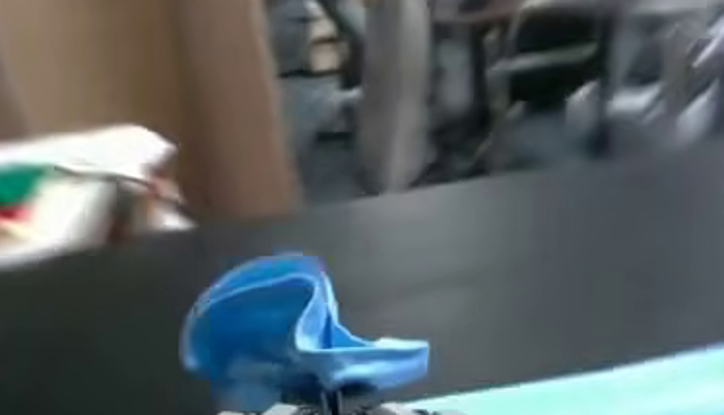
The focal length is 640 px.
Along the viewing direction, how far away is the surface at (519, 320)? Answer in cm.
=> 40.3 centimeters
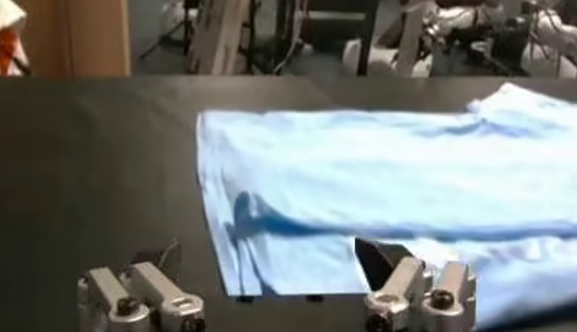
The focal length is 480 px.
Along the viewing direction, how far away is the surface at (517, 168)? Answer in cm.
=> 43.9 centimeters
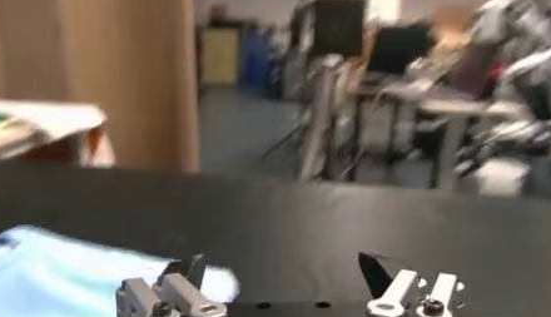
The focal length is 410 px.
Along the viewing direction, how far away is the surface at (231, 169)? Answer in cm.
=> 328.0 centimeters
